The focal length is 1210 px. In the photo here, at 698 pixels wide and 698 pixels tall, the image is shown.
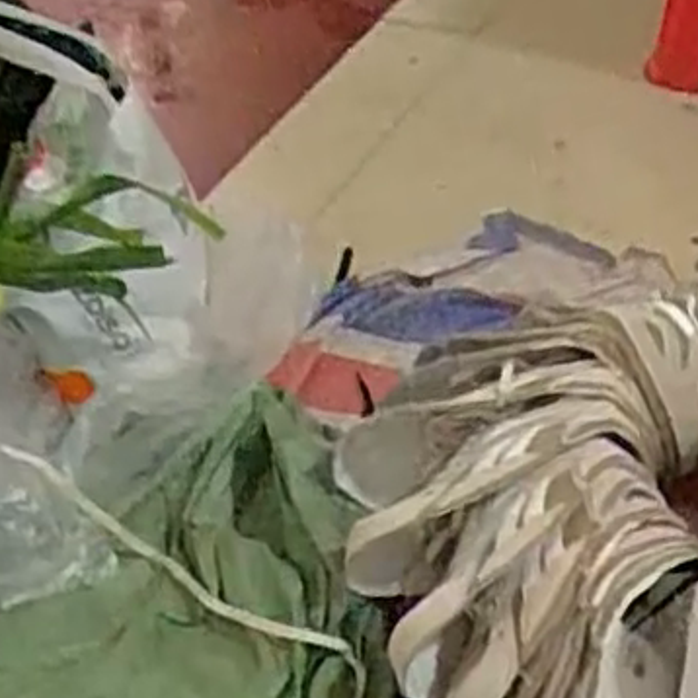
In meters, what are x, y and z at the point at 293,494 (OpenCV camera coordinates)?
(-0.044, 0.115, 0.953)

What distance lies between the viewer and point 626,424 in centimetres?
88.8

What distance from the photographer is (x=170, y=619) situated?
0.874 meters

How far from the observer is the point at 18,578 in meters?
0.842

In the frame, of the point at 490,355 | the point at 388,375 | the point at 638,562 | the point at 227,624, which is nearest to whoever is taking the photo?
the point at 638,562

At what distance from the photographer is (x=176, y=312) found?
106.0cm

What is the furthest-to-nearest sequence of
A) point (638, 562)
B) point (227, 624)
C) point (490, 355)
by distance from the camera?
point (490, 355)
point (227, 624)
point (638, 562)

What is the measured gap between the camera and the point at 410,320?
3.821 ft

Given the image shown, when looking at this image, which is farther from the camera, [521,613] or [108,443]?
[108,443]

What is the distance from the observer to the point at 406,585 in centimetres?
87.4

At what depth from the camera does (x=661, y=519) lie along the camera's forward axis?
0.803 meters

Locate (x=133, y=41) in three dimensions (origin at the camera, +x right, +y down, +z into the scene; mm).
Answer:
(-313, -448, 1842)

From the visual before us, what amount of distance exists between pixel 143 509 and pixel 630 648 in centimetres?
38.8

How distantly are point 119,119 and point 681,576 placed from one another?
0.564 metres

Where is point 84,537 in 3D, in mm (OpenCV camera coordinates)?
(-190, 136, 881)

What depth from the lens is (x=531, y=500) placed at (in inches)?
32.84

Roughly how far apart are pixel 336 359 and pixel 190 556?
298 millimetres

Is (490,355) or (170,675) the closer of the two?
(170,675)

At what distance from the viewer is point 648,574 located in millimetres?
765

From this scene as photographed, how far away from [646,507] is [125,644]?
0.372m

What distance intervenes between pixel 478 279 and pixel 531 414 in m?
0.372

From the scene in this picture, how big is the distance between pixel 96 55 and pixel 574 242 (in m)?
0.496

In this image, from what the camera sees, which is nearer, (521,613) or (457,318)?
(521,613)
